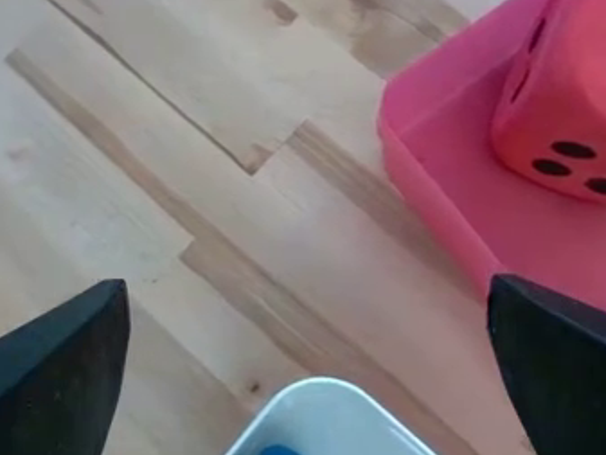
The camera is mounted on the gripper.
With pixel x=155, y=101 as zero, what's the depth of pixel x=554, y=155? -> Around -5.1cm
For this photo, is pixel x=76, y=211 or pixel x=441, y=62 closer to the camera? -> Pixel x=441, y=62
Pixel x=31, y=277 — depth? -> Around 29.8cm
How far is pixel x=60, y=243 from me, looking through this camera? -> Around 30.1cm
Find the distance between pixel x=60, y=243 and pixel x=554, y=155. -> Around 24.6cm
